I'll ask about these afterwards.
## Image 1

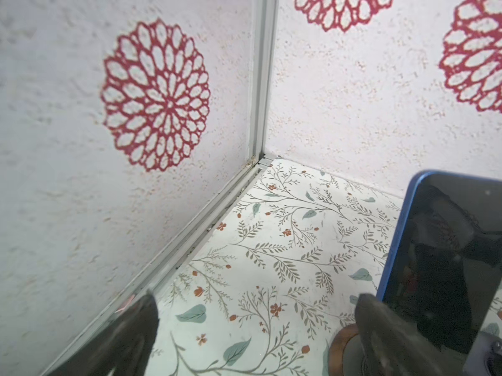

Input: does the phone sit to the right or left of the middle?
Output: Right.
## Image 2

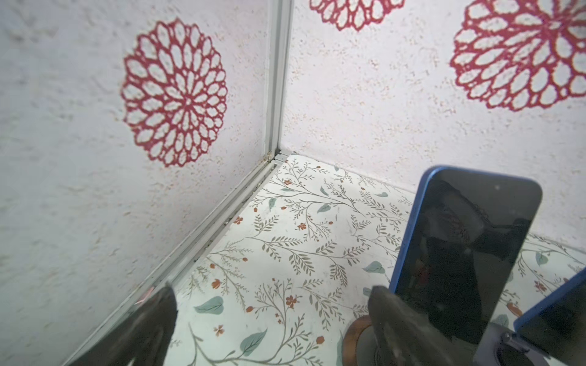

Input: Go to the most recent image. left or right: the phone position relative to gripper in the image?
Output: Right.
